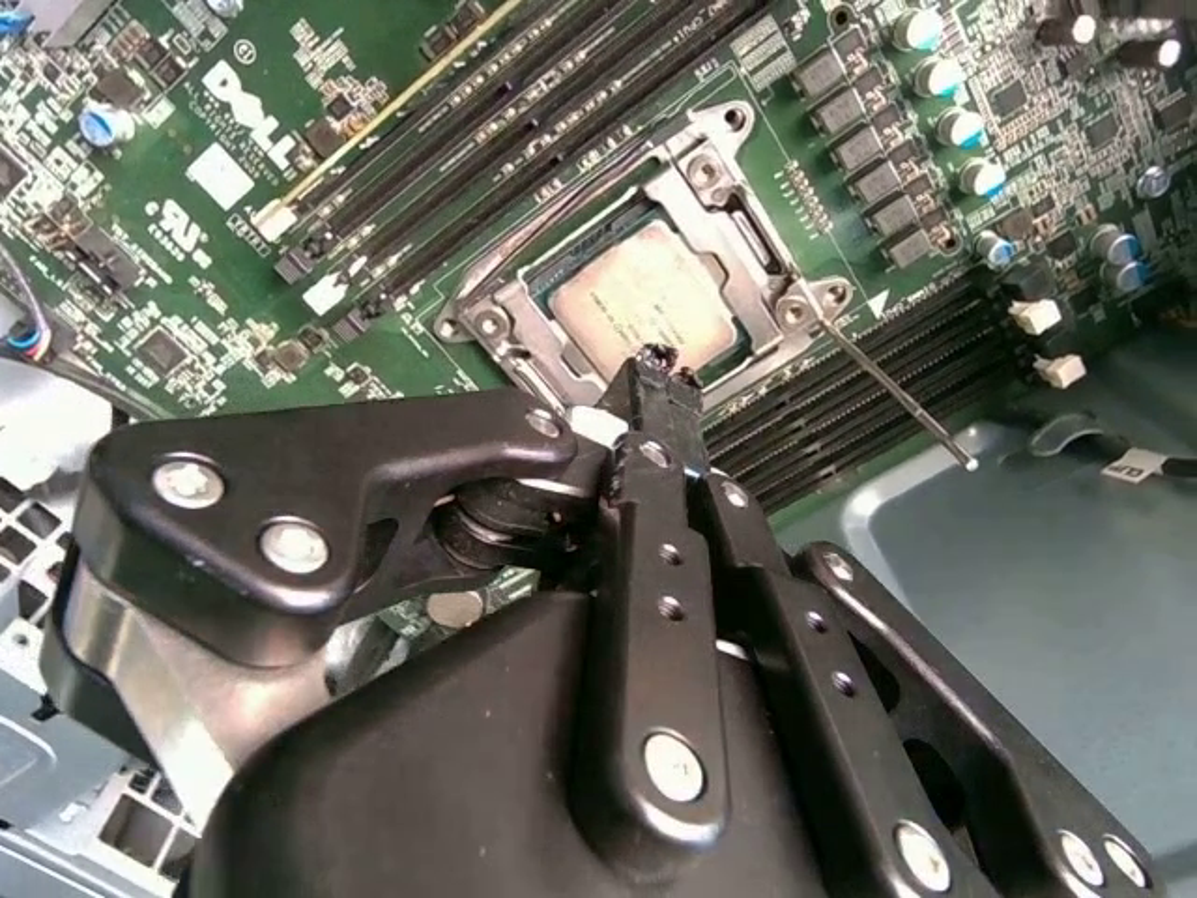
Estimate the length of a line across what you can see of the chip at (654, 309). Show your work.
Real size ~ 4.0 cm
Opposite edges: (586, 355), (709, 273)
Size in pixels = sqrt((709 - 586)**2 + (355 - 273)**2) = 148 px
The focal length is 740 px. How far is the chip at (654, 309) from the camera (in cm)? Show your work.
Distance = focal length * real size / size in pixels = 740 * 4.0 / 148 = 20.0 cm
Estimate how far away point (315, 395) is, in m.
0.22
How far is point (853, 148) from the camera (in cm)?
18.2
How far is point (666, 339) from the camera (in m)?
0.21
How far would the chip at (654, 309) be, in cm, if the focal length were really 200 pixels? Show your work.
Distance = focal length * real size / size in pixels = 200 * 4.0 / 148 = 5.4 cm
